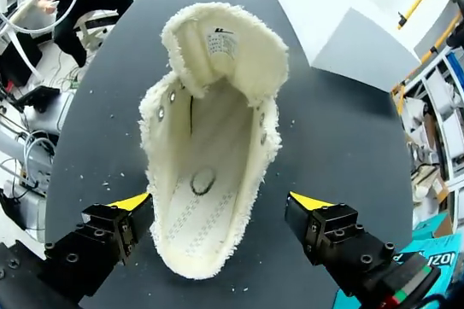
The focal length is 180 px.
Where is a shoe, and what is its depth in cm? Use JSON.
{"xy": [212, 140], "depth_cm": 19.6}
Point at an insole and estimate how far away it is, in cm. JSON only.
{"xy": [212, 170], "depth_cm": 18.2}
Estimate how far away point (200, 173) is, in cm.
17.9
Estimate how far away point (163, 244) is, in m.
0.121
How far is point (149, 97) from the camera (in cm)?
10.2
